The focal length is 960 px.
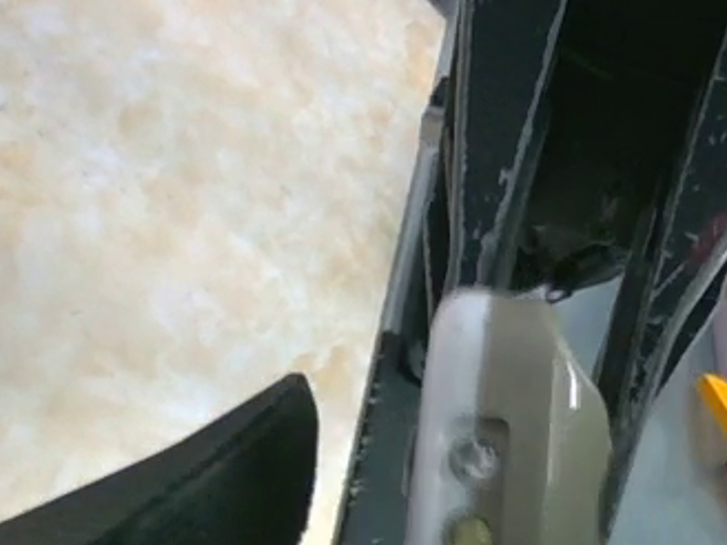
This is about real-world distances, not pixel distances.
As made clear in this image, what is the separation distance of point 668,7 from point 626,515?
56.2 centimetres

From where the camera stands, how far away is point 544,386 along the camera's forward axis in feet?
0.347

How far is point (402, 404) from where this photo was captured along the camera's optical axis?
54.6cm

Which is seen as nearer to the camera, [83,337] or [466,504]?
[466,504]

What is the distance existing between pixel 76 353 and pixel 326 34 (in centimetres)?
30.5

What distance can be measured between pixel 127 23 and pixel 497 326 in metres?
0.448

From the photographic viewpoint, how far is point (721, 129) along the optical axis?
15.8 cm

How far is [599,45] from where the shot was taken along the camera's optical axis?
184 mm

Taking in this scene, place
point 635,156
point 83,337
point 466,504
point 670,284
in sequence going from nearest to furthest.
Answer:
1. point 466,504
2. point 670,284
3. point 635,156
4. point 83,337

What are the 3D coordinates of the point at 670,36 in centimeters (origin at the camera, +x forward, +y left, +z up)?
(17.8, -5.9, 4.6)

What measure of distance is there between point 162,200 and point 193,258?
0.031 meters

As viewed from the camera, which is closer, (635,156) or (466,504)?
(466,504)

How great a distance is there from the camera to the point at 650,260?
165mm

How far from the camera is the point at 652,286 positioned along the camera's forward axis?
0.163 m

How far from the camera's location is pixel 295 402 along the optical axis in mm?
135

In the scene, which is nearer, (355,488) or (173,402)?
(173,402)

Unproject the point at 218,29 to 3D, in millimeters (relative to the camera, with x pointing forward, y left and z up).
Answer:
(565, 78, 136)

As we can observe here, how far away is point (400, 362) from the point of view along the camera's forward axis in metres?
0.560

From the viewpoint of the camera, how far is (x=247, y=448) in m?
0.114

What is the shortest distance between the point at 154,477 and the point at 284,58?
0.517 metres

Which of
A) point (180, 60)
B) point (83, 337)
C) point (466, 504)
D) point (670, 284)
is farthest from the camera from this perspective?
point (180, 60)

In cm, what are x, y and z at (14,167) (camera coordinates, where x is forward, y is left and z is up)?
(43.5, 14.0, 4.4)

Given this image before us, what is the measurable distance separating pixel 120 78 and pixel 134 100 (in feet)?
0.039
